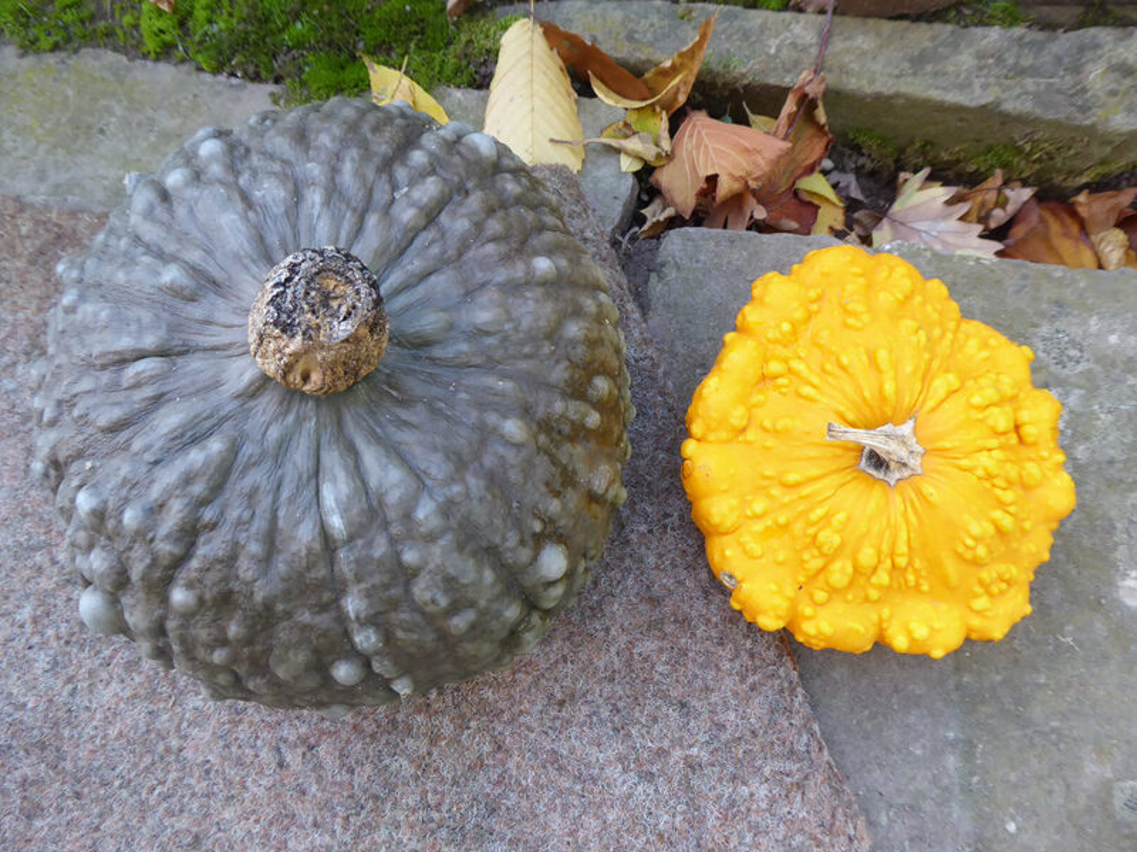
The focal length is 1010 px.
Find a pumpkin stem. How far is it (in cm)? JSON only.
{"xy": [319, 321], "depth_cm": 35.4}
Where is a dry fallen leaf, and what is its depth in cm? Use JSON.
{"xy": [657, 97], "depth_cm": 59.5}
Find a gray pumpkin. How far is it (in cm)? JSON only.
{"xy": [333, 470], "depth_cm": 38.1}
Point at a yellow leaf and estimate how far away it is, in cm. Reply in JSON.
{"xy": [533, 101], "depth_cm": 57.8}
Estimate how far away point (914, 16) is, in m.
0.601
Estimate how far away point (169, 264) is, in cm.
39.5
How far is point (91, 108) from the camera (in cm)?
61.0
